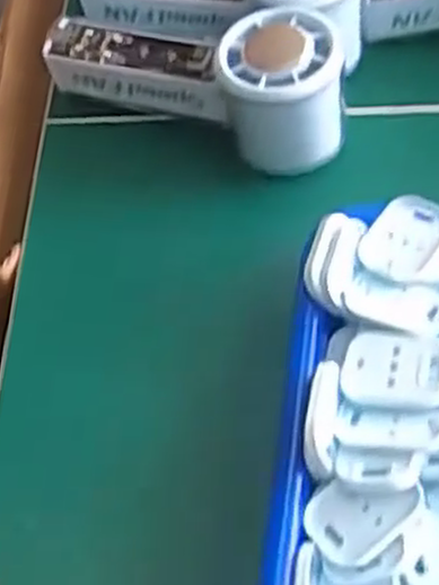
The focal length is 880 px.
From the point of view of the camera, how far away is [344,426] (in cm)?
32.4

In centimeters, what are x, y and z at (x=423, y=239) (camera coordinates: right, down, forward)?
(8.4, -2.2, 36.2)

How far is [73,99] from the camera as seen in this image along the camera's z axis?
1.500ft

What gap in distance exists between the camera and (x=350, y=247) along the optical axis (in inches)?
14.24

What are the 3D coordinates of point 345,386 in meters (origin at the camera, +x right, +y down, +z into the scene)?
(0.048, 0.035, 0.333)

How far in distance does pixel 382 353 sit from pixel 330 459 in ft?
0.15

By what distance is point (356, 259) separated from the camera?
1.181ft

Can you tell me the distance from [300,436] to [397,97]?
0.682 ft

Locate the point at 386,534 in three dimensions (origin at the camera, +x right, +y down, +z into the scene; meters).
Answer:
(0.056, 0.081, 0.300)

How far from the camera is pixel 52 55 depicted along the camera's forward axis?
439 millimetres

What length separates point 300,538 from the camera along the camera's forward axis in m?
0.31

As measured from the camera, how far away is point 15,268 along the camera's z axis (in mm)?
411

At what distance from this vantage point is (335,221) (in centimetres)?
36.4

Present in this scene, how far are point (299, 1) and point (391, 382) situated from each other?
0.19 m

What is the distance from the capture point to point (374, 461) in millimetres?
312
